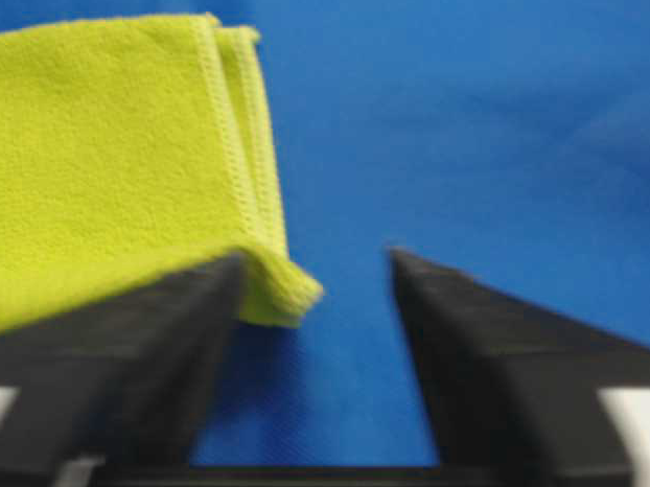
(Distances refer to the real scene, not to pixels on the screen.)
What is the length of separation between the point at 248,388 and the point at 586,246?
115 millimetres

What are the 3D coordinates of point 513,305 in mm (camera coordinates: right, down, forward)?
(30, 10, 107)

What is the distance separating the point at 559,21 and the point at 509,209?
79mm

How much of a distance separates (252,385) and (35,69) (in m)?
0.12

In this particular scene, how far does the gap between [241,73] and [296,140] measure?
2.7 cm

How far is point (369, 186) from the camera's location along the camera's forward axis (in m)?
0.21

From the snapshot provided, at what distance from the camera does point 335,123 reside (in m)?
0.22

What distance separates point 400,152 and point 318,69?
0.134ft

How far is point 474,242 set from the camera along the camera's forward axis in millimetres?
210

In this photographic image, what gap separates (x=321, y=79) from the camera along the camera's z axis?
22.6 cm

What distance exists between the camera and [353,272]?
0.670ft

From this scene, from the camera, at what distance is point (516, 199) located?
21.6cm

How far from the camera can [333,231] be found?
0.21 metres

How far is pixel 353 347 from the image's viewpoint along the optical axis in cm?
19.6

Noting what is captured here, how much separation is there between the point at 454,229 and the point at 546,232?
3.0 centimetres

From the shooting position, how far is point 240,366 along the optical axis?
0.19m

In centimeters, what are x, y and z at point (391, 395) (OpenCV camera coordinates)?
(1.9, 4.4, 19.2)

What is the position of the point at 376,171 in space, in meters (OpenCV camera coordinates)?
(0.017, -0.023, 0.216)
